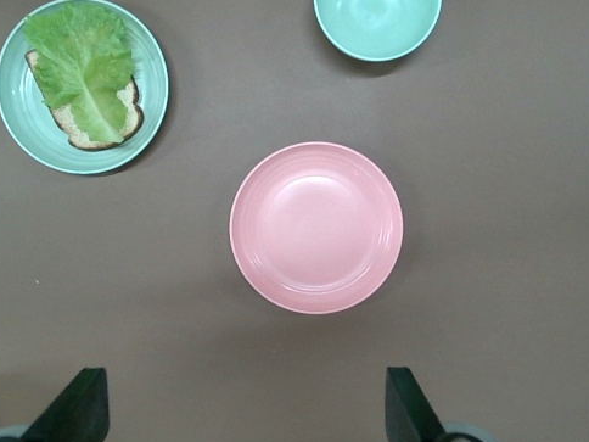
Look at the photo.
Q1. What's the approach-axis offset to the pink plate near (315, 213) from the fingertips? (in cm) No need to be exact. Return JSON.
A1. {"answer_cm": 40}

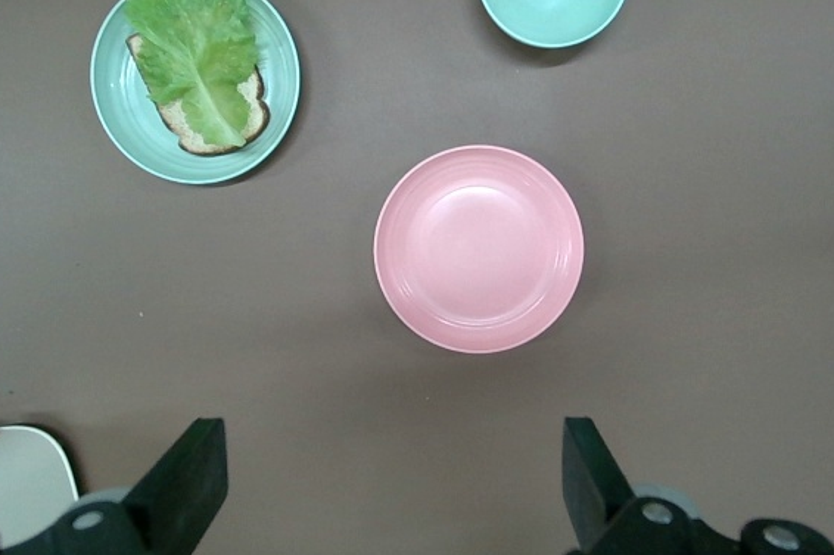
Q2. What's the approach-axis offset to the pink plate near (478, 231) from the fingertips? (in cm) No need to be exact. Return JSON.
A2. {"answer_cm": 40}

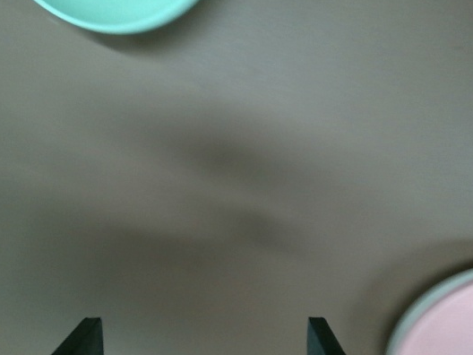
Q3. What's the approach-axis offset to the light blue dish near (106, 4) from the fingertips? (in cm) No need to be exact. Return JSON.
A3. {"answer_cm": 8}

